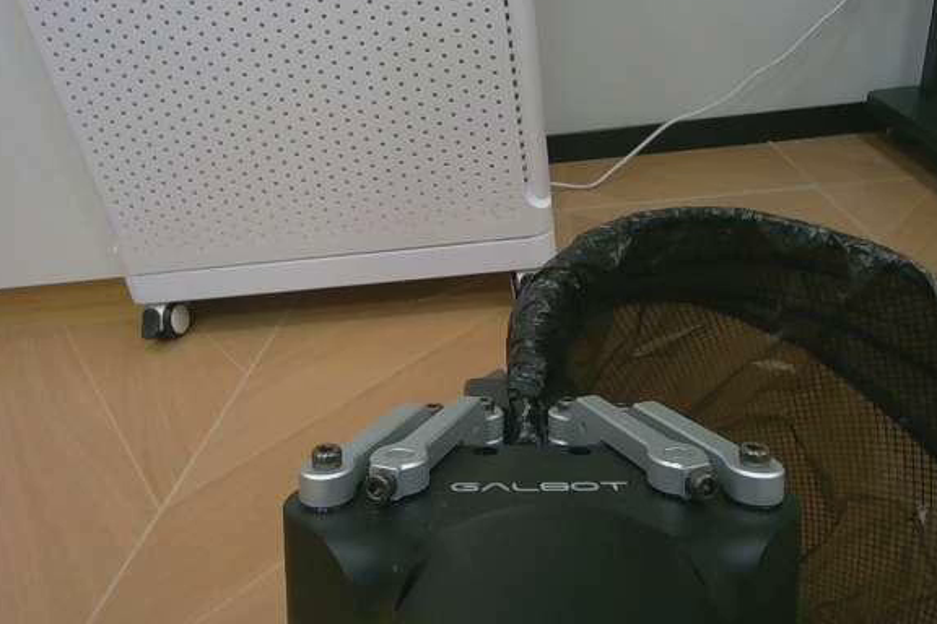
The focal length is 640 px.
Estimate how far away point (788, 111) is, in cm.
120.8
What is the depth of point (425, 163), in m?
0.731
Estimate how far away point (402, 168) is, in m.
0.736
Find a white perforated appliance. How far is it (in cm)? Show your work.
Pixel: (282, 30)
Opposite edges: (50, 75), (535, 30)
Size in the image = √((535 - 50)² + (75 - 30)²) = 487 px
Actual size ≈ 53.9 cm
Depth = focal length × actual size / size in the image = 640 × 53.9 / 487 = 70.8 cm
